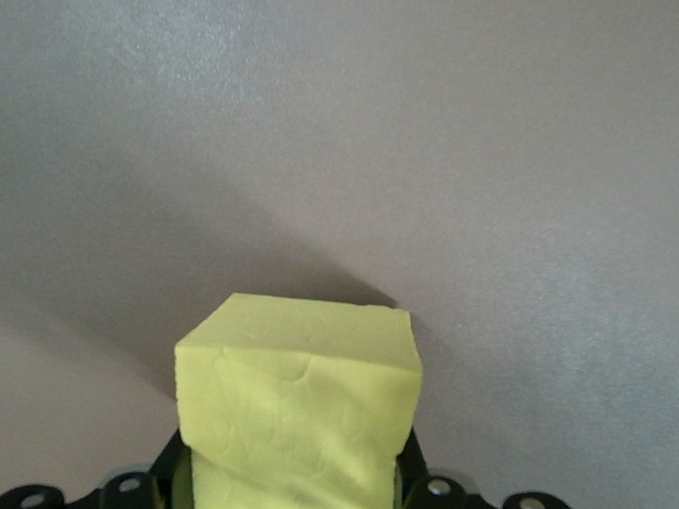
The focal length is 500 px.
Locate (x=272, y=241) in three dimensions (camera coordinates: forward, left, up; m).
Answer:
(0.186, 0.025, 0.005)

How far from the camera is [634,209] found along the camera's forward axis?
0.589 ft

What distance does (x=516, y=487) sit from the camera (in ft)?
0.645

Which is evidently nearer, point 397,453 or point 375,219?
point 397,453

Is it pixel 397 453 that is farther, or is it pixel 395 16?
pixel 395 16

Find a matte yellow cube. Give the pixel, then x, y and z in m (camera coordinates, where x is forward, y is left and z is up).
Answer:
(298, 436), at (0.128, 0.011, -0.047)

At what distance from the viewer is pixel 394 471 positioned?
0.130m

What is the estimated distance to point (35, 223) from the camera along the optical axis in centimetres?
18.8

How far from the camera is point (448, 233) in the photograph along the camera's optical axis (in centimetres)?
18.3

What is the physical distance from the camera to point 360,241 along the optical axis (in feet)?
0.606

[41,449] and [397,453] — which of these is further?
[41,449]

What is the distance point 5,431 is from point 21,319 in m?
0.050

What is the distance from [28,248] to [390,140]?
145 mm

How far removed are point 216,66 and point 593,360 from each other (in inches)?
6.96

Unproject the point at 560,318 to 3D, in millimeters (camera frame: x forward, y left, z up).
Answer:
(186, -82, -24)

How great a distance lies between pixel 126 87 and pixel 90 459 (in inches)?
5.94

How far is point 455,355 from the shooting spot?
19.0cm

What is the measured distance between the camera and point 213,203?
0.185 m
